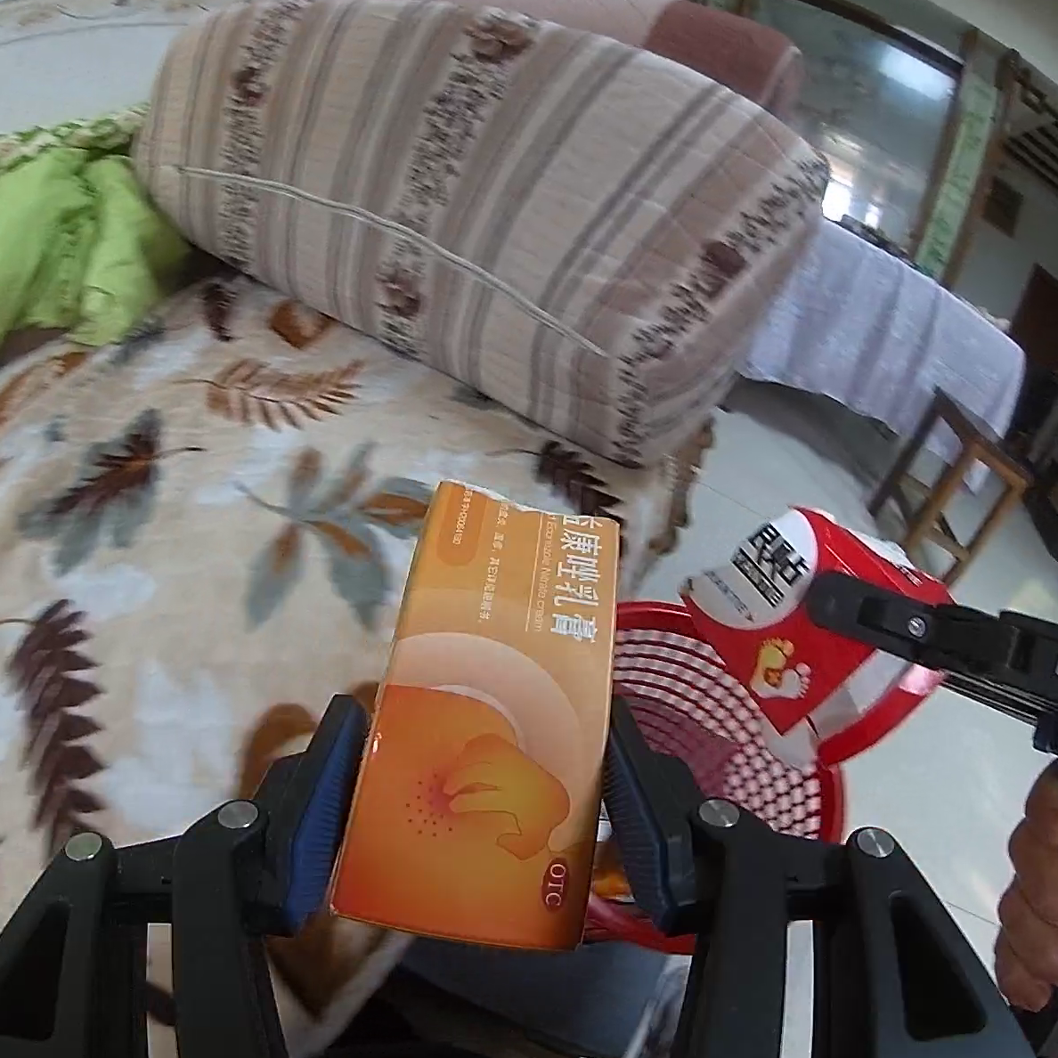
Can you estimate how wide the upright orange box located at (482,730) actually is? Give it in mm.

45 millimetres

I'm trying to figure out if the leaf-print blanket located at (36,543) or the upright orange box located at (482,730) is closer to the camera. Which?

the upright orange box

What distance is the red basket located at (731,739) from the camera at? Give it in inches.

13.2 inches

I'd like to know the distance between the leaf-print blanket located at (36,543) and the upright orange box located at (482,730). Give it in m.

0.346 metres

